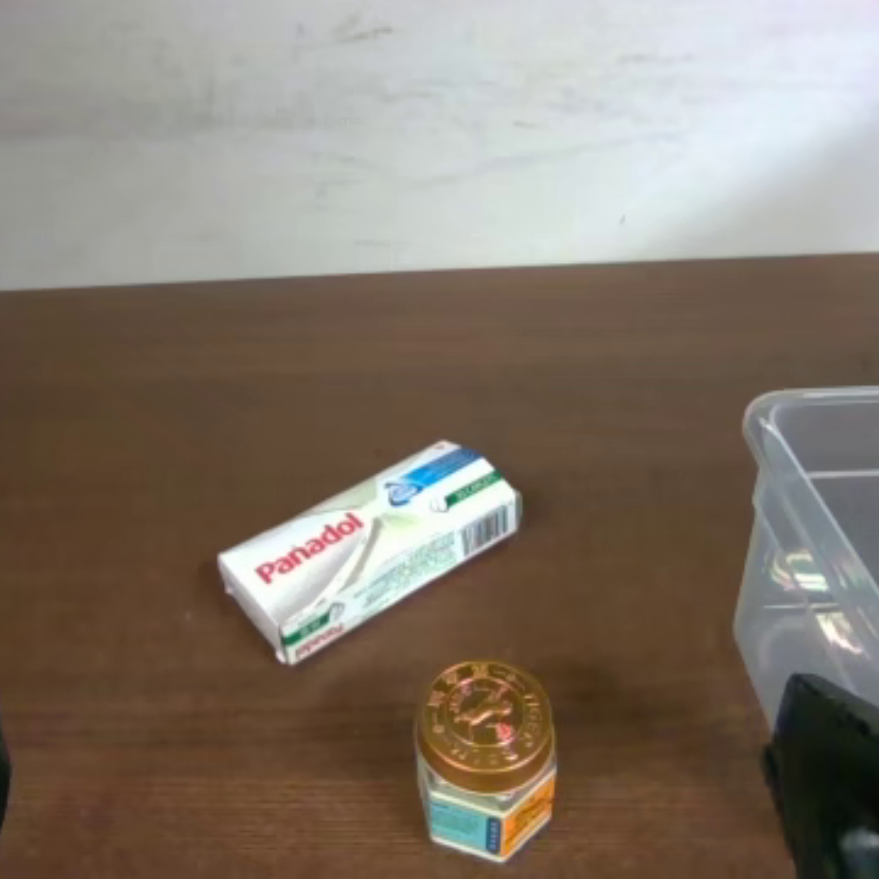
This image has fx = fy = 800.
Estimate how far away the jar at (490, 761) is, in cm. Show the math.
True size ≈ 3.8 cm
Edges: (418, 761), (555, 761)
Size in pixels = 555 - 418 = 137 px
Distance from the camera = focal length * true size / size in pixels = 800 * 3.8 / 137 = 22.2 cm
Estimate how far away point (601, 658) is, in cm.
30.4
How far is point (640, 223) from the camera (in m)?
0.599
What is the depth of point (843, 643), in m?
0.208
